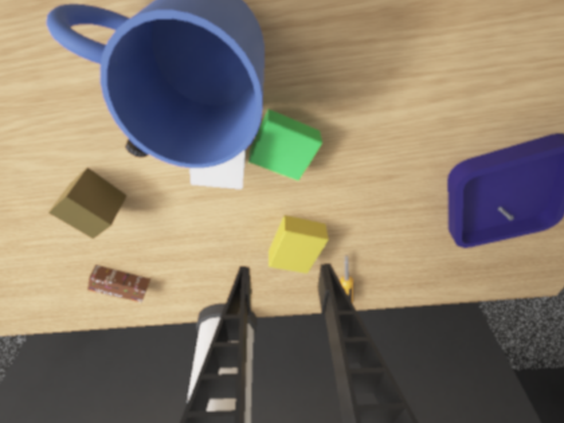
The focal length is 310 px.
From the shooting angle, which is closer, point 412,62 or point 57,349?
point 412,62

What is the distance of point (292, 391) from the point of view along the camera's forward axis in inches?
23.15

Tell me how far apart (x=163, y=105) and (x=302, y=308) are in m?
0.345

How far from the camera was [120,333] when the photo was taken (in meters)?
0.718

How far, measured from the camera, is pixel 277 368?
622 millimetres

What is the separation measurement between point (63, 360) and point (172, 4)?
0.820 m

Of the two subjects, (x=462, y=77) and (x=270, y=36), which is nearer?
(x=270, y=36)

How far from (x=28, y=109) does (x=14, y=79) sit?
0.023 m

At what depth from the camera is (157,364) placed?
654mm

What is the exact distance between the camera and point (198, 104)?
0.801 ft

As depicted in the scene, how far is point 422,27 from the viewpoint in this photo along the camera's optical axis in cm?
22.0

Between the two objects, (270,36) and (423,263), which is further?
(423,263)

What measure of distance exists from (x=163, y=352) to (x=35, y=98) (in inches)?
23.23

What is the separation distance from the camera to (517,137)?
279 mm

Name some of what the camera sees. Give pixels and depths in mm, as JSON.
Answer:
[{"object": "mug", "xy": [177, 71], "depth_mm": 230}, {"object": "screwdriver", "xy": [347, 279], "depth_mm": 395}, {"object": "tray", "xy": [512, 190], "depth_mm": 314}, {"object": "block", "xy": [284, 145], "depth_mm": 253}, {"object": "box", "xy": [117, 284], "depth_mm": 377}]

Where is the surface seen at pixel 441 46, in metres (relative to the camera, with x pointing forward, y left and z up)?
(0.228, -0.111, 0.115)

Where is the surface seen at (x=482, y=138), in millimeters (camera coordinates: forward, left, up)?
(279, -172, 62)

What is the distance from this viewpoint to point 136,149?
25.7 cm
